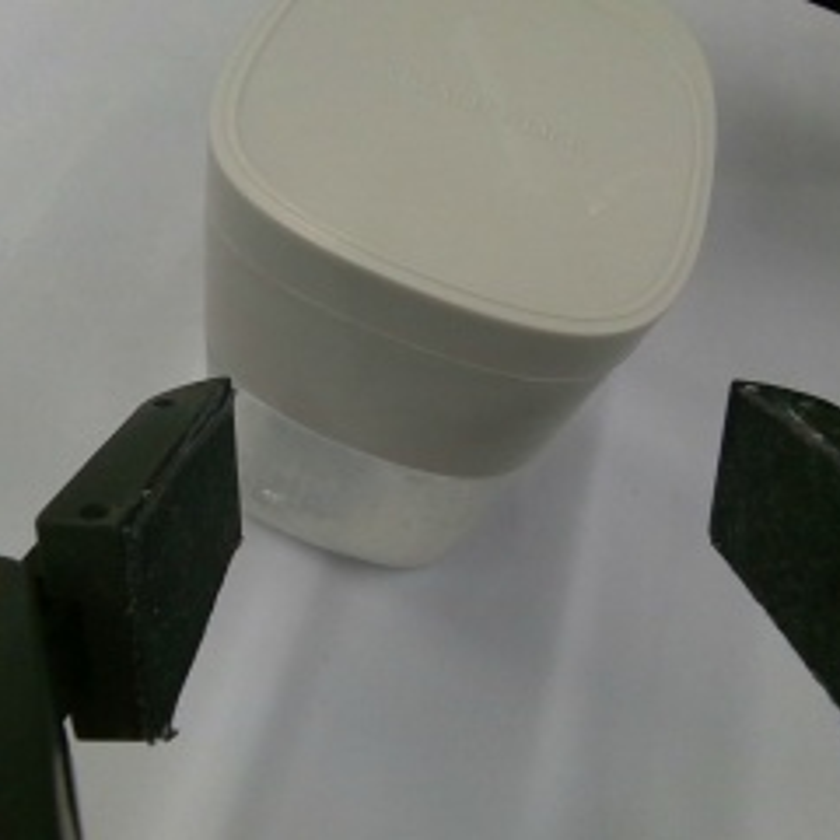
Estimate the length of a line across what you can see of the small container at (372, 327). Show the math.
Actual span ≈ 7.1 cm
Edges: (208, 283), (680, 283)
Apparent span = 680 - 208 = 472 px
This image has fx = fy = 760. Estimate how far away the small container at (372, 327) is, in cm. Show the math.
Depth = focal length · actual span / apparent span = 760 · 7.1 / 472 = 11.4 cm
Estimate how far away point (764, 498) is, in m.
0.090
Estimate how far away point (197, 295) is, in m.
0.223
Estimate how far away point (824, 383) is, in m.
0.260
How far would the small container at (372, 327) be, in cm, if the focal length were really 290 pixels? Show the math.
Depth = focal length · actual span / apparent span = 290 · 7.1 / 472 = 4.4 cm
